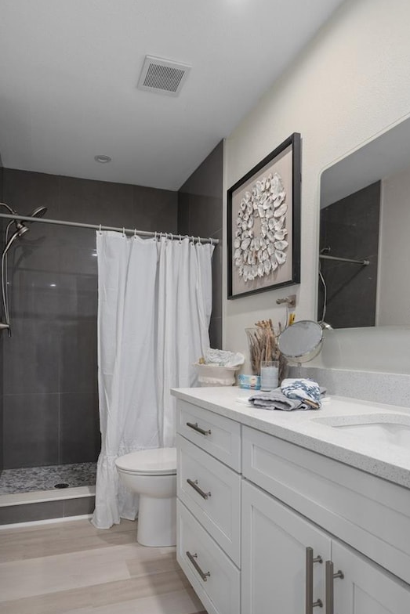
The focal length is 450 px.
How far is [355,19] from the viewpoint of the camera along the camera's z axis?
178cm

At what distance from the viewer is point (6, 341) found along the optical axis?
3.50m

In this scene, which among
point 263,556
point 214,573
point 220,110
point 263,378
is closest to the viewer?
point 263,556

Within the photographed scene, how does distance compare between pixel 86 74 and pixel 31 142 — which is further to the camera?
pixel 31 142

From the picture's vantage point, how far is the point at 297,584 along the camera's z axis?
107 centimetres

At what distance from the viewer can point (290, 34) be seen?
2019 millimetres

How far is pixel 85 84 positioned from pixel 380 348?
197cm

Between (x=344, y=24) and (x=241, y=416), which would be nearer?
(x=241, y=416)

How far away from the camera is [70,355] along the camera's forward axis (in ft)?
12.0

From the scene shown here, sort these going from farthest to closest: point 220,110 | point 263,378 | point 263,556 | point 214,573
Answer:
1. point 220,110
2. point 263,378
3. point 214,573
4. point 263,556

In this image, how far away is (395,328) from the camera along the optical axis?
1.55m

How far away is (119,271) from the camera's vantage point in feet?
9.30

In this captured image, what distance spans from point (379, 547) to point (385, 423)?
60cm

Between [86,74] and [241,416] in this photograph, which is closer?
[241,416]

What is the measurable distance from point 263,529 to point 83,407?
8.76 feet

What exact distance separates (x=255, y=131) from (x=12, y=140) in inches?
65.4

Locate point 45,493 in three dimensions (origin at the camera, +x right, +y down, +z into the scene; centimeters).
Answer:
(-97, 115, 277)

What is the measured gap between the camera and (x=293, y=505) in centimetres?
111

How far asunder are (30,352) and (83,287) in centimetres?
66

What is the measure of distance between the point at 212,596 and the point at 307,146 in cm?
188

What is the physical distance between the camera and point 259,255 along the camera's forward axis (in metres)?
2.43

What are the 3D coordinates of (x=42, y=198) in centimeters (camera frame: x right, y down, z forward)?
(-130, -87, 366)

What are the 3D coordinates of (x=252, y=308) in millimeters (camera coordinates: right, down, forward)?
(270, 12, 2557)
